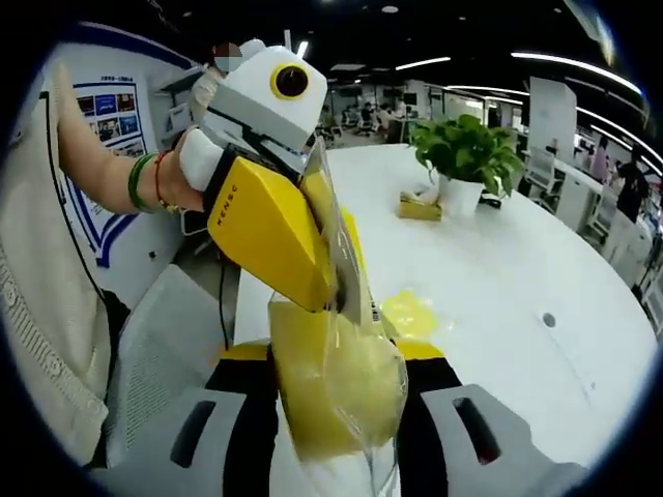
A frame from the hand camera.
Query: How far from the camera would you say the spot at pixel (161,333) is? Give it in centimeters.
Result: The spot at pixel (161,333) sits about 22.1 cm away.
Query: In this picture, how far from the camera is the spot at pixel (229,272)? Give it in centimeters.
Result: I'd estimate 163.8 cm.
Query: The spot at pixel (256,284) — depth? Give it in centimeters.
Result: I'd estimate 46.5 cm.
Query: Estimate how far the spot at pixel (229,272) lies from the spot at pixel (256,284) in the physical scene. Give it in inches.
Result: I get 53.6 in.
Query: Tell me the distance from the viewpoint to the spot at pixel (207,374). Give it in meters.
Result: The depth is 0.254 m.
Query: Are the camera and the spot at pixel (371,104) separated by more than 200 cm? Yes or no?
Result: Yes.
